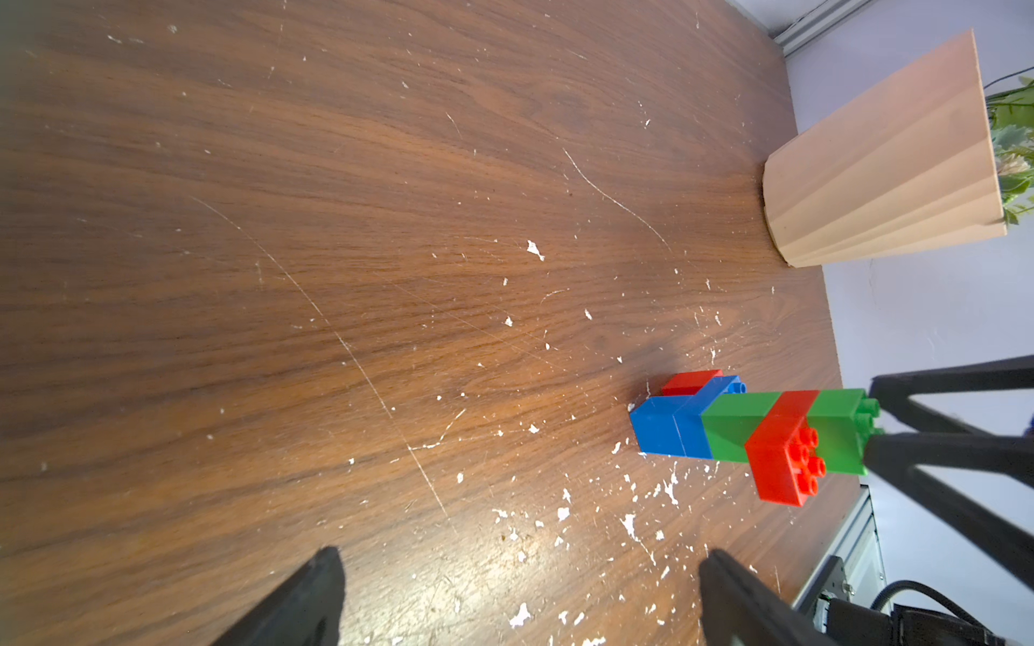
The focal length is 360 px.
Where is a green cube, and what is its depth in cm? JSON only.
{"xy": [734, 415], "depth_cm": 22.8}
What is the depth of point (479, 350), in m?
0.22
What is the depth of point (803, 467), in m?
0.18
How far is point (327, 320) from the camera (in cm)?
17.2
